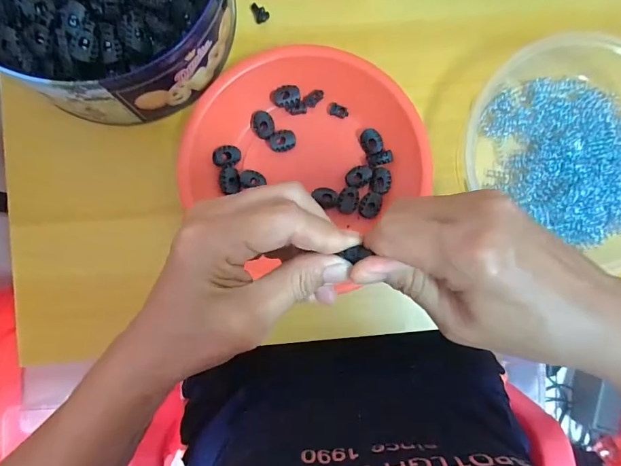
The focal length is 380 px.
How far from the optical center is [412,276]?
0.624ft

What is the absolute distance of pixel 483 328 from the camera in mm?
173

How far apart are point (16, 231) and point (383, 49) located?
0.349 meters

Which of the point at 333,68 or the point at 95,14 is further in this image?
the point at 333,68

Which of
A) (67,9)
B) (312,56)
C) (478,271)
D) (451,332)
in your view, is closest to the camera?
(478,271)

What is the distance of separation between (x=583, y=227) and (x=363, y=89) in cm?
21.7

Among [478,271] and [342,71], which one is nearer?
[478,271]

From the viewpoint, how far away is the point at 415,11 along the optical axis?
0.336 metres

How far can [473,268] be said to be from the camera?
162 mm

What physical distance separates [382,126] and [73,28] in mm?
235

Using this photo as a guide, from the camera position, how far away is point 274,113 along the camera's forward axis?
12.73 inches

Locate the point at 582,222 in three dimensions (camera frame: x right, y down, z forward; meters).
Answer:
(0.227, -0.009, 0.318)

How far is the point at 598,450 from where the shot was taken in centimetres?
64.9

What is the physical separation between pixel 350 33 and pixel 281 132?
0.112 meters

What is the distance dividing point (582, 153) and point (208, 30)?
1.041ft

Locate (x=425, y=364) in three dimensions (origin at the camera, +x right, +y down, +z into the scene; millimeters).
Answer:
(109, 124, 360)

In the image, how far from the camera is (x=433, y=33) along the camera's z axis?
0.334 metres

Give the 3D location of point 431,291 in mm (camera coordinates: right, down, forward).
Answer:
(60, 29, 190)

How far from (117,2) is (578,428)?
0.862 meters

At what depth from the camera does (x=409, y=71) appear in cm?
33.7

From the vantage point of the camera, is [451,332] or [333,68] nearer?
[451,332]

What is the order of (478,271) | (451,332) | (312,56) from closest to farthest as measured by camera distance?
(478,271) < (451,332) < (312,56)

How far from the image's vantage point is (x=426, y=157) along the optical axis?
1.009 feet
